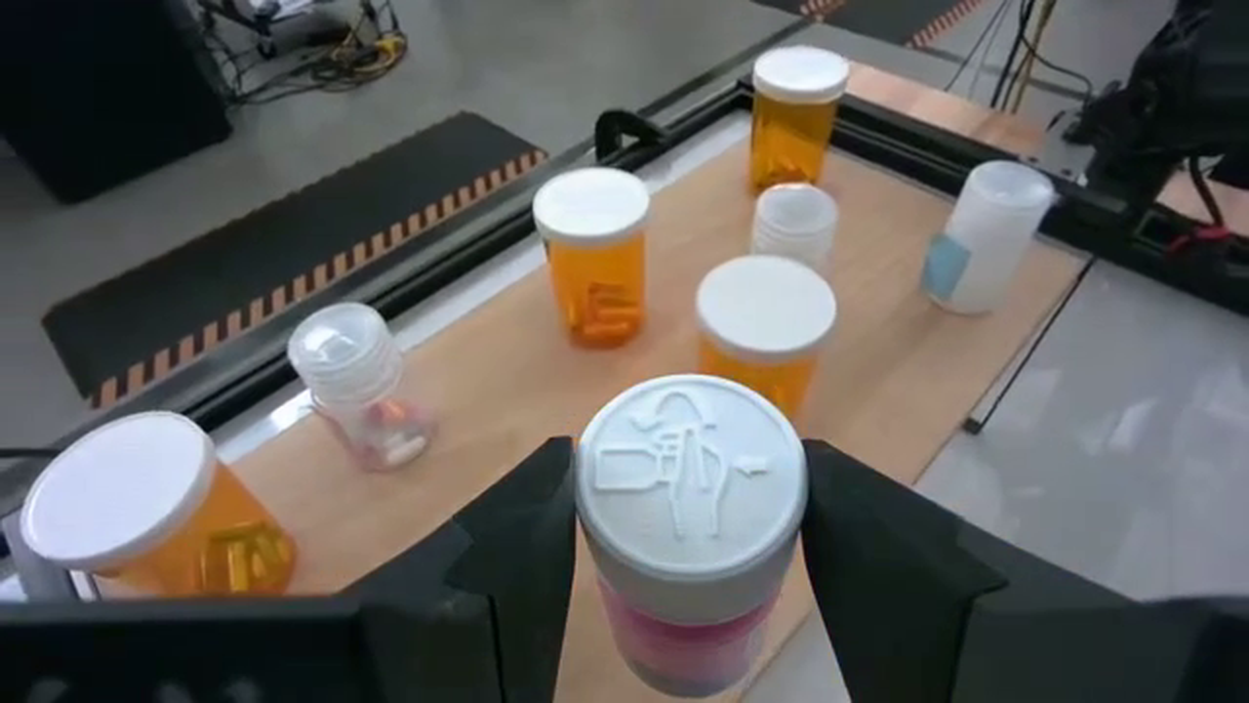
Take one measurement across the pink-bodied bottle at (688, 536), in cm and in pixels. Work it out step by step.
Physical size ≈ 3.2 cm
Edges: (584, 536), (799, 536)
Size in the image = 799 - 584 = 215 px
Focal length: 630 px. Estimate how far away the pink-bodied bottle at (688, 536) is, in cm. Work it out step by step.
Depth = focal length * physical size / size in the image = 630 * 3.2 / 215 = 9.4 cm
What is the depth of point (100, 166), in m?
2.025
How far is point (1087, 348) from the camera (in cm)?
45.7
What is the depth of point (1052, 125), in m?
0.636
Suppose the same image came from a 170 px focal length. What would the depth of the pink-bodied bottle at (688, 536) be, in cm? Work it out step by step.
Depth = focal length * physical size / size in the image = 170 * 3.2 / 215 = 2.5 cm
